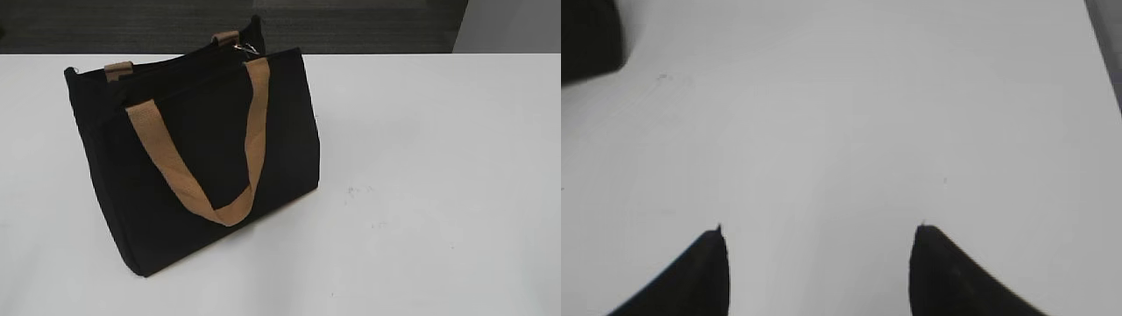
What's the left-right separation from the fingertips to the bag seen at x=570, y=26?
left: 223 mm
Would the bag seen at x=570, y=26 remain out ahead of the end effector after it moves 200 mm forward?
yes
